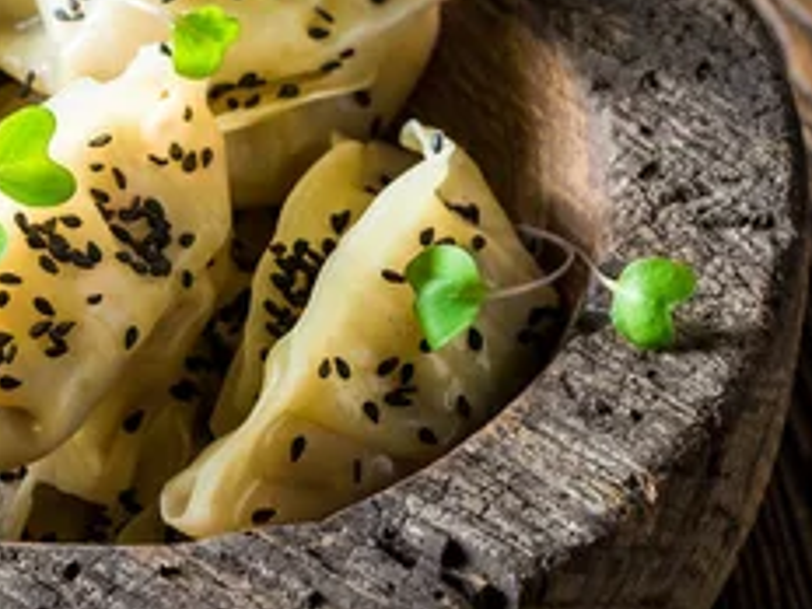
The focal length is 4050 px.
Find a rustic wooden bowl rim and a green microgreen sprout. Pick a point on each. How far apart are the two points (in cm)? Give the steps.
Rustic wooden bowl rim: pixel (260, 572), depth ≈ 56.0 cm
Green microgreen sprout: pixel (470, 292), depth ≈ 59.6 cm
Gap across the image ≈ 5.0 cm
Depth gap = 59.6 − 56.0 = 3.6 cm
Straight-line distance = √(gap across the image² + depth gap²) = √(5.0² + 3.6²) = 6.2 cm
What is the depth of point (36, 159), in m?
0.602
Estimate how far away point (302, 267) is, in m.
0.625
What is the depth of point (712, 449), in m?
0.578
